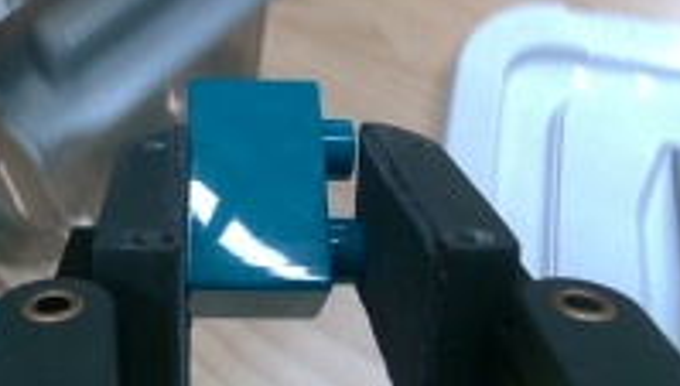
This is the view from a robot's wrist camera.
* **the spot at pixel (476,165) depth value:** 25.6 cm
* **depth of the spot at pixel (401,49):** 29.2 cm
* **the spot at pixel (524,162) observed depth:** 26.2 cm
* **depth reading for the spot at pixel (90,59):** 15.0 cm
